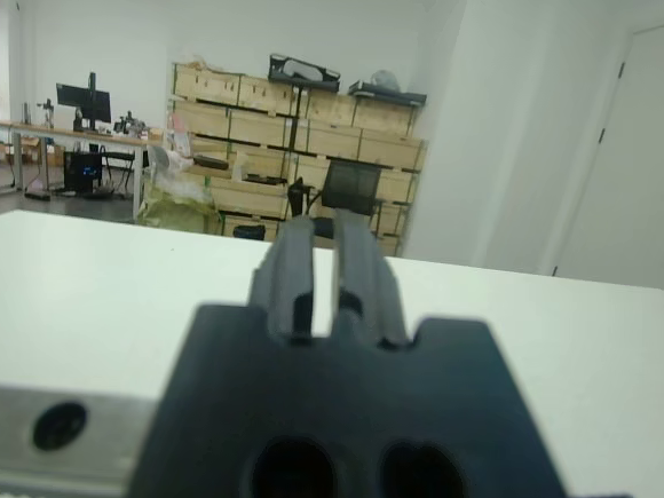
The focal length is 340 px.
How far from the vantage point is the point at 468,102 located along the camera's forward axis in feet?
8.709

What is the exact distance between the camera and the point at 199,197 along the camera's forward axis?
7.558ft

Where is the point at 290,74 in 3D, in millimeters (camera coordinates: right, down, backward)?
(-367, -1527, -2948)

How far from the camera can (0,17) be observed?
10.543 feet

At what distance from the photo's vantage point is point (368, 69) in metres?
3.263

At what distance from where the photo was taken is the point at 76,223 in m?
0.577

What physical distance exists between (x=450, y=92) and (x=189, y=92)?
86.75 inches

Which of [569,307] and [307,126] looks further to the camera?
[307,126]

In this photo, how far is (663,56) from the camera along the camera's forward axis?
6.980 feet

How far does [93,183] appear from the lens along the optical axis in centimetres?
328.3

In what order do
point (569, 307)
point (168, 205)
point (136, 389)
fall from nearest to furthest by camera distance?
1. point (136, 389)
2. point (569, 307)
3. point (168, 205)

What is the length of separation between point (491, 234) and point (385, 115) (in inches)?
55.84

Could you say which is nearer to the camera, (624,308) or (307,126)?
(624,308)

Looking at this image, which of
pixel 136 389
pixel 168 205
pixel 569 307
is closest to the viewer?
pixel 136 389

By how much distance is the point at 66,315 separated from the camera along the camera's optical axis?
12.34 inches

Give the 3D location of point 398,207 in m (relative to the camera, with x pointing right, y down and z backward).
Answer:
(0.604, -0.373, -3.068)

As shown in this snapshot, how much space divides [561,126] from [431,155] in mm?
997

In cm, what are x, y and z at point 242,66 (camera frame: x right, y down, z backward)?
(-87.0, -176.2, -323.8)

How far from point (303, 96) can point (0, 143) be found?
10.833 ft

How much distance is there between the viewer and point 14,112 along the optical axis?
3441 mm

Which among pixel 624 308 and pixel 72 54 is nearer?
pixel 624 308

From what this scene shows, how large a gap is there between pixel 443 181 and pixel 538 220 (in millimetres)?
839

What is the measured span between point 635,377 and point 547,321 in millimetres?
132
